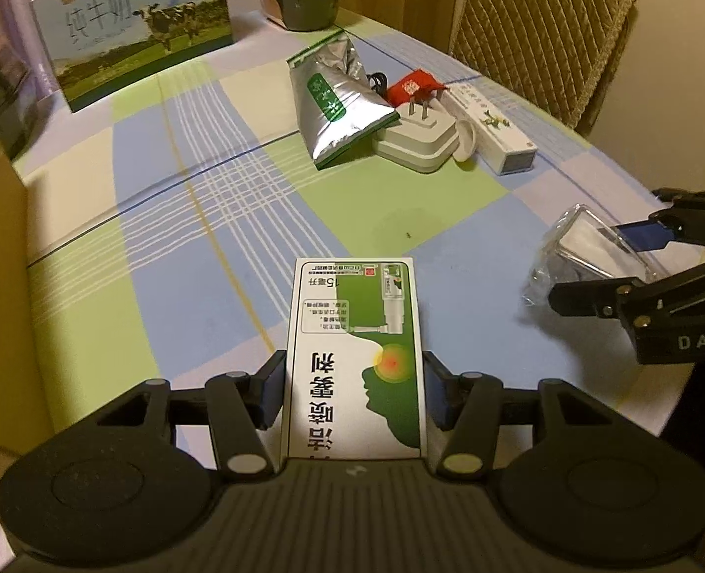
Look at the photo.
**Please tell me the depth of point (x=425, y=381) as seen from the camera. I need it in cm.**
roughly 13 cm

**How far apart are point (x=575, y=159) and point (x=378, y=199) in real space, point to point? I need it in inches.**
roughly 9 in

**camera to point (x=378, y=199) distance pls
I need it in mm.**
roughly 277 mm

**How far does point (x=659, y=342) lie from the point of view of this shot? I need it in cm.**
roughly 11 cm

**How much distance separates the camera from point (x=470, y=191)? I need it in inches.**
roughly 11 in

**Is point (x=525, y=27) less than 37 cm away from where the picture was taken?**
no

